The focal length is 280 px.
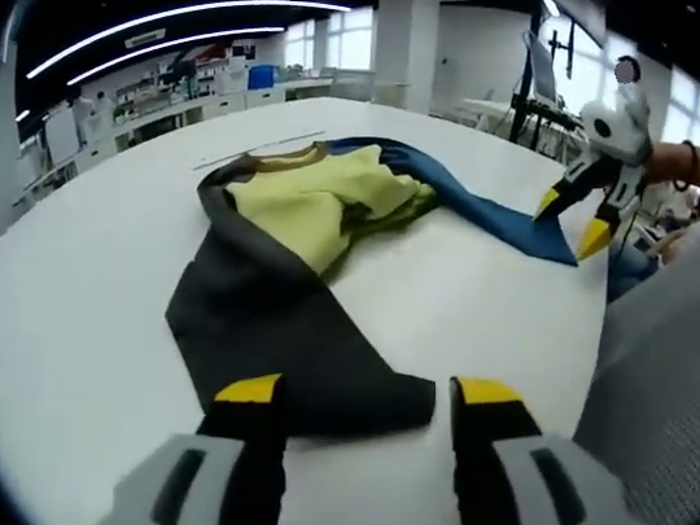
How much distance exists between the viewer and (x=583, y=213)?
1.060ft

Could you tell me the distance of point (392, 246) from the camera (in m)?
0.236

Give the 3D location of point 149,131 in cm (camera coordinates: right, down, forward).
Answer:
(-224.3, -144.6, 216.7)

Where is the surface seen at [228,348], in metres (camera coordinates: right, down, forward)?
(-0.073, 0.050, 0.146)

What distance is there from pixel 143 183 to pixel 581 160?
687 millimetres

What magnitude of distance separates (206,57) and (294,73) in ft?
7.771

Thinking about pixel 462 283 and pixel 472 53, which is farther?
pixel 472 53

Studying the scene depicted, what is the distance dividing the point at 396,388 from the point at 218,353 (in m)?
0.103

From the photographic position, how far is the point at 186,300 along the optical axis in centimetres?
17.7

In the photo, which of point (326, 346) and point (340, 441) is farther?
point (326, 346)

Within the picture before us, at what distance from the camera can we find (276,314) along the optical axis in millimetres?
164

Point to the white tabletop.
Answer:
(68,297)

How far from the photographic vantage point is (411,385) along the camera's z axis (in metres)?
0.129

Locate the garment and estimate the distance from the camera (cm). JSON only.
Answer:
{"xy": [320, 206], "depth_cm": 21.5}

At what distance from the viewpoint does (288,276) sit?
17.2 centimetres

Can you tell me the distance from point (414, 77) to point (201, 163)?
4.235 meters

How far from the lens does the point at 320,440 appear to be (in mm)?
115

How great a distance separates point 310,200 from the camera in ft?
0.712

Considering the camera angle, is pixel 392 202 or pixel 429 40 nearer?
pixel 392 202
